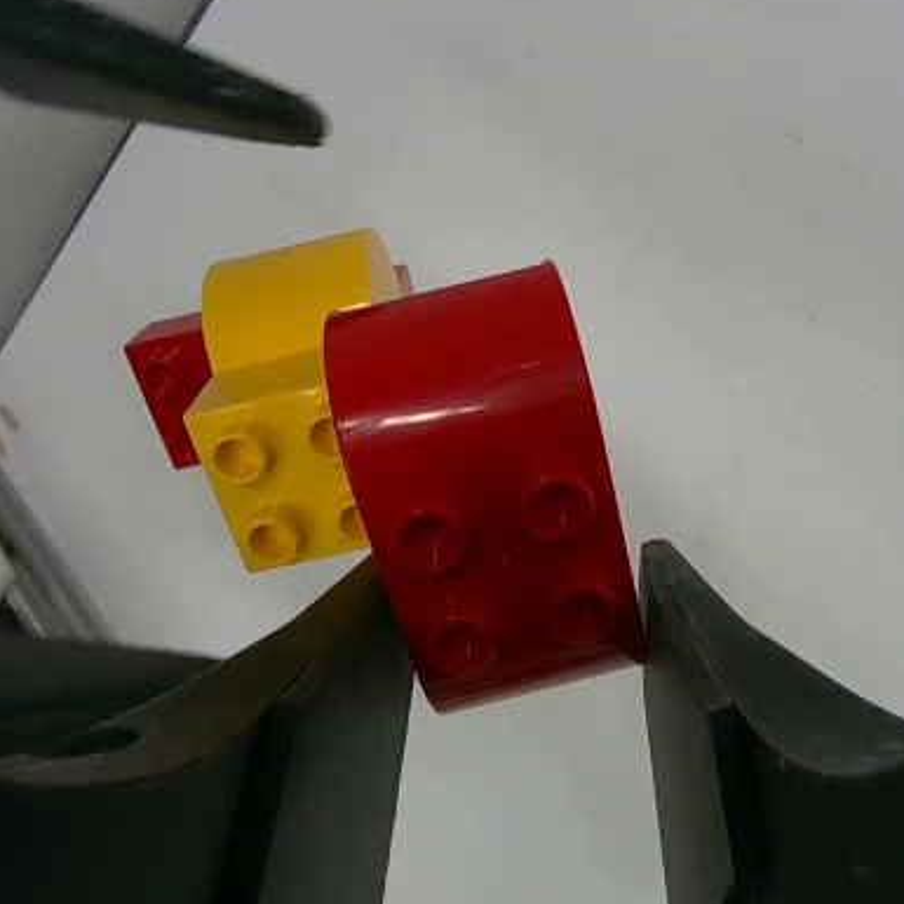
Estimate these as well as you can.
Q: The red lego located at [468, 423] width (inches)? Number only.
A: 1.2
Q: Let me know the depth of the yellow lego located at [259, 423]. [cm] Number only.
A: 14.9
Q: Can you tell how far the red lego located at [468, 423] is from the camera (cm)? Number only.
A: 11.2
